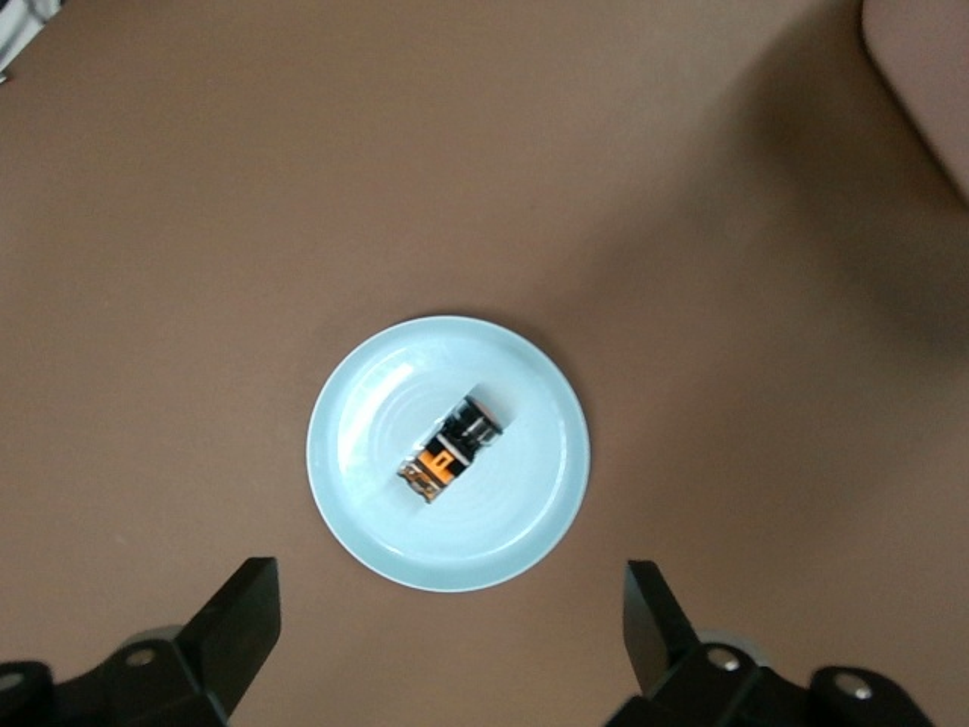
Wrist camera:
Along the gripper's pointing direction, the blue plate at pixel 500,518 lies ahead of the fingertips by 23.3 centimeters.
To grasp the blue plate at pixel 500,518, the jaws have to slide right.
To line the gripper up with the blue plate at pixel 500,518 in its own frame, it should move 1.7 centimeters to the right and 6.0 centimeters down.
